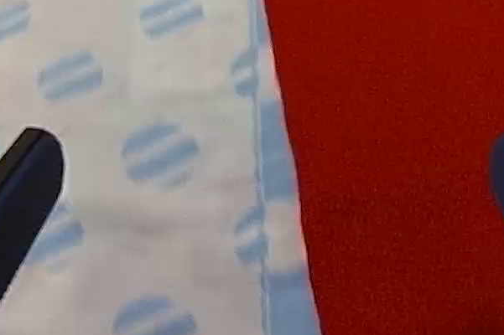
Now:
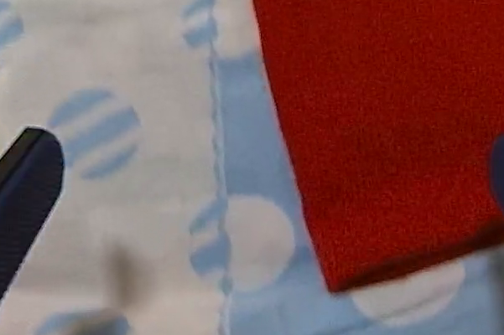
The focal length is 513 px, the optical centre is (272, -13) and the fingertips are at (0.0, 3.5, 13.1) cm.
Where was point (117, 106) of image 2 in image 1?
[176, 313]
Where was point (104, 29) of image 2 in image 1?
[160, 240]
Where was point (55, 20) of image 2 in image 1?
[113, 226]
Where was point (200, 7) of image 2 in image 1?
[250, 222]
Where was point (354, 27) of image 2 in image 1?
[392, 246]
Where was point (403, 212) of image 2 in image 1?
out of view
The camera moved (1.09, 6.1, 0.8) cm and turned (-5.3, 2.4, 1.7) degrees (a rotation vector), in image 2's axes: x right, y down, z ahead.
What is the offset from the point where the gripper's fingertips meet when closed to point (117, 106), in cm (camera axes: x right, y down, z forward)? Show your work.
In image 1: (176, 313)
Lens distortion: too large to triangulate
Depth ≈ 14.4 cm
Right of the camera ≈ -4.6 cm
Down from the camera ≈ 3.5 cm
From the fingertips = (right, down, depth) - fingertips = (-4.6, 3.5, 14.4) - (0.0, 3.5, 13.1) = (-4.6, 0.0, 1.3) cm
Would closing now pinch that exact spot? maybe
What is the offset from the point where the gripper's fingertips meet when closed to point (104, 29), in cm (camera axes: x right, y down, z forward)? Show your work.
In image 1: (160, 240)
Lens distortion: too large to triangulate
Depth ≈ 16.0 cm
Right of the camera ≈ -5.5 cm
Down from the camera ≈ 1.4 cm
From the fingertips = (right, down, depth) - fingertips = (-5.5, 1.4, 16.0) - (0.0, 3.5, 13.1) = (-5.5, -2.1, 2.9) cm
Would closing now pinch that exact spot? no
